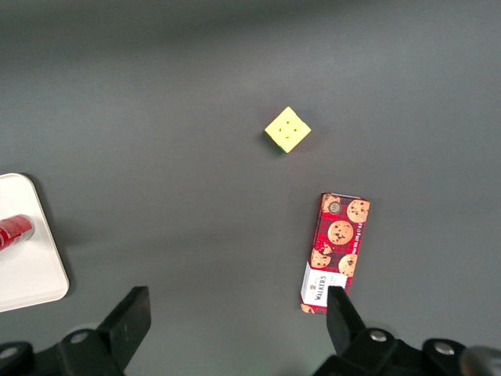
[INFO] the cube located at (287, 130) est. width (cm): 6
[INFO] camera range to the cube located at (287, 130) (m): 0.51
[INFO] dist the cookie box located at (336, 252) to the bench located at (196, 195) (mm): 288
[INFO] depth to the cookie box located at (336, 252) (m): 0.57
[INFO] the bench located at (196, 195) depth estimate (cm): 59
